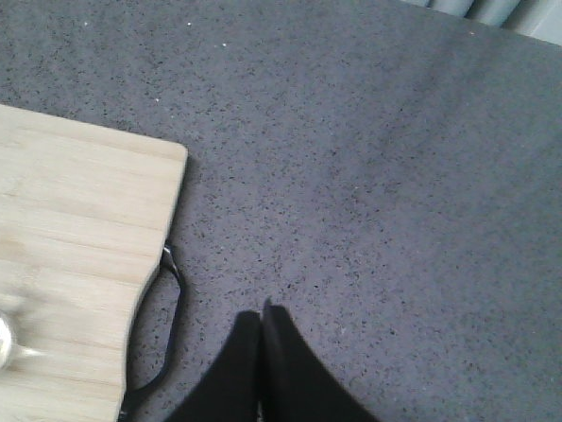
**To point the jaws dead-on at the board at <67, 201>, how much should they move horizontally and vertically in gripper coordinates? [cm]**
Left by 12.6 cm, down by 2.7 cm.

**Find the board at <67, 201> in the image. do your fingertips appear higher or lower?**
Lower.

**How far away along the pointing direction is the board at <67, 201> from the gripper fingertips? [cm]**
Roughly 19.4 cm.

